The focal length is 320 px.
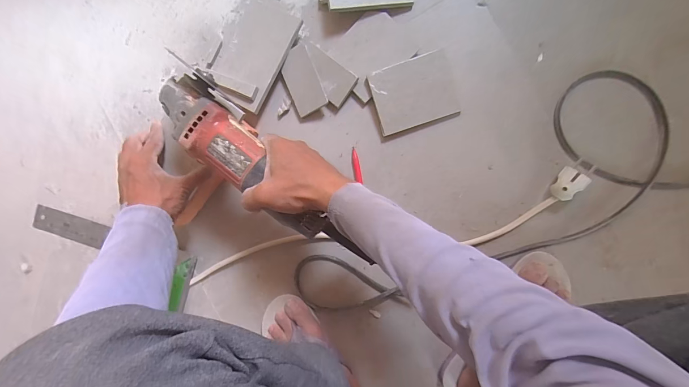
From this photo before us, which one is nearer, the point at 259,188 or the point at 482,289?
the point at 482,289

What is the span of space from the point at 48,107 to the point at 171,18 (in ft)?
0.878

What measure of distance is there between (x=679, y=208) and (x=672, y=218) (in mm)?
15

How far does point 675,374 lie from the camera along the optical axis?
0.182 metres

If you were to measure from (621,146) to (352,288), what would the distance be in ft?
1.396

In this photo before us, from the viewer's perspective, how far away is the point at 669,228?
1.402 feet

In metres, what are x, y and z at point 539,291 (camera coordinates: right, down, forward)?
(0.153, 0.077, 0.246)

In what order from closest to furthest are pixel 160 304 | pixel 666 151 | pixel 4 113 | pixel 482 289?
1. pixel 482 289
2. pixel 160 304
3. pixel 666 151
4. pixel 4 113

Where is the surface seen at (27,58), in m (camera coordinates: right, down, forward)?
(-0.539, -0.229, 0.547)

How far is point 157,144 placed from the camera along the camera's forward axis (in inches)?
16.95

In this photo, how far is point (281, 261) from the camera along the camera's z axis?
0.518 m

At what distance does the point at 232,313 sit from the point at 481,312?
0.420 meters

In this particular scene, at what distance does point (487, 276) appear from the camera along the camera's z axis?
9.75 inches

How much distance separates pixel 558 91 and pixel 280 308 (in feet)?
1.688

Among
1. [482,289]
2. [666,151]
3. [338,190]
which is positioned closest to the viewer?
[482,289]

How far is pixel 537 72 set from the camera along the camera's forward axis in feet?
1.459

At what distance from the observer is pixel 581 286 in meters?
0.447

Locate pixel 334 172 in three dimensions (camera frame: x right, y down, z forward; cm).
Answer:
(-1.1, -2.1, 32.3)

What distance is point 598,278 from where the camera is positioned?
44.7cm

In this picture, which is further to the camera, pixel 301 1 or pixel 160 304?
pixel 301 1

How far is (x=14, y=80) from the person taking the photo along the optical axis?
0.550 m

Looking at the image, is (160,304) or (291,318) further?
(291,318)

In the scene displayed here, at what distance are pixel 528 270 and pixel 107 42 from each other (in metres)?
0.751
